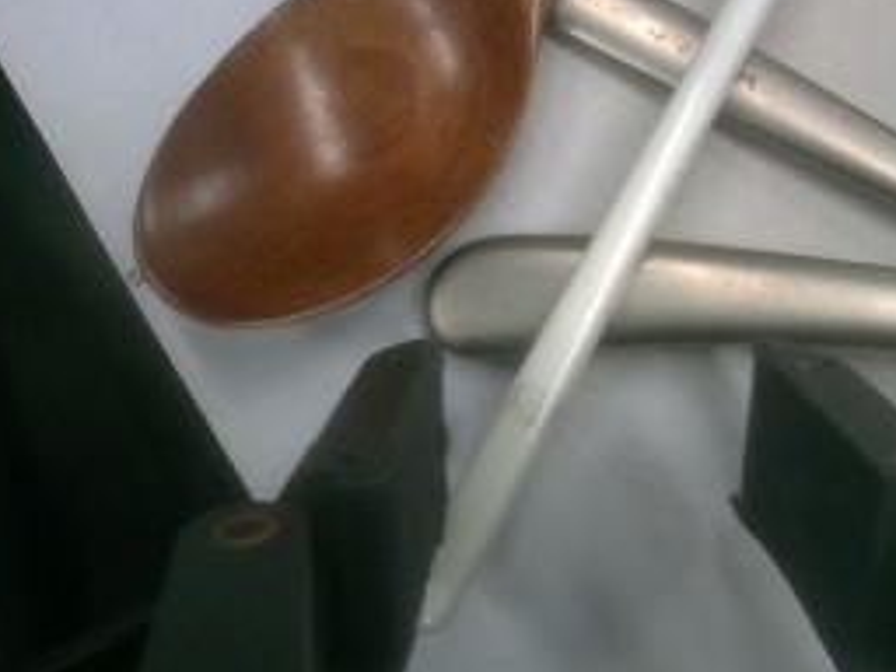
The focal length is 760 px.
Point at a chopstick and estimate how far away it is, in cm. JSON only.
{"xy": [645, 187], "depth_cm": 10.7}
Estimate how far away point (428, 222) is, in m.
0.103
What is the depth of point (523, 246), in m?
0.116
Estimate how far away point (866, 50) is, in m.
0.119
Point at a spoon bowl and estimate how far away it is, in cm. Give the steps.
Location: (330, 134)
Edges: (272, 12), (468, 207)
Apparent size = sqrt((468 - 272)^2 + (207 - 12)^2) = 276 px
Physical size ≈ 3.9 cm
Depth = focal length * physical size / apparent size = 760 * 3.9 / 276 = 10.7 cm
